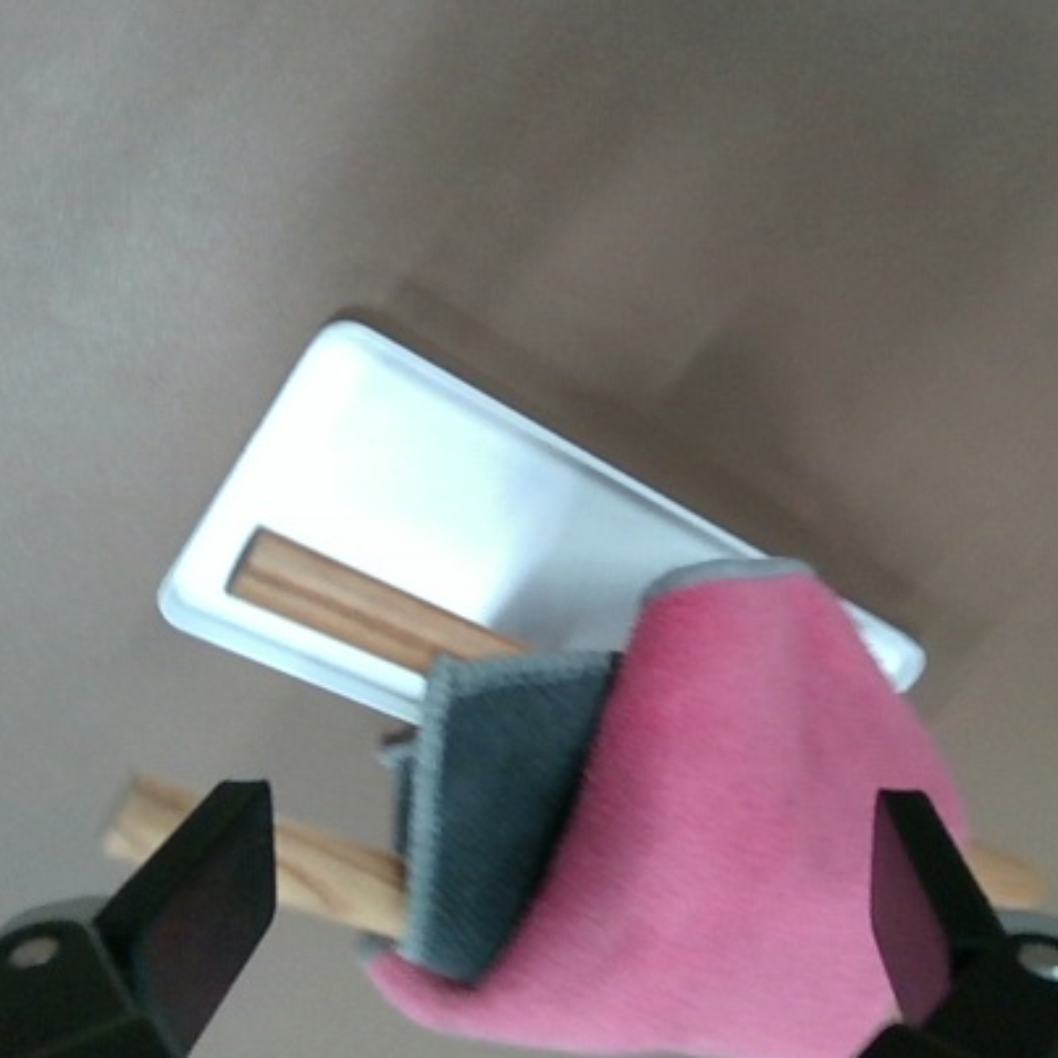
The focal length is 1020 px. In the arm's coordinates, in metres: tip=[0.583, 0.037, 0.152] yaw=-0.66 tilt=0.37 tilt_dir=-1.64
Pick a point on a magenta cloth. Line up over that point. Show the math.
Magenta cloth: pixel (694, 925)
Where the gripper would land: (536, 667)
Error right in the picture: about 0.026 m
Error up in the picture: about -0.047 m
Picture right, in the arm's axes = (cos(yaw), sin(yaw)) = (cos(-0.66), sin(-0.66)) = (0.790, -0.613)
Picture up, in the arm's axes = (-sin(yaw), cos(yaw)) = (0.613, 0.790)
Move = error right * picture right + error up * picture up = 0.026 * (0.790, -0.613) + (-0.047) * (0.613, 0.790) = (-0.008, -0.053) m
New position = tip + move = (0.583, 0.037) + (-0.008, -0.053) = (0.575, -0.016) m
Distance to move = sqrt((-0.008)^2 + (-0.053)^2) = 0.054 m
Lined up before the move (within 0.02 m)? 0.054 >= 0.02, so no
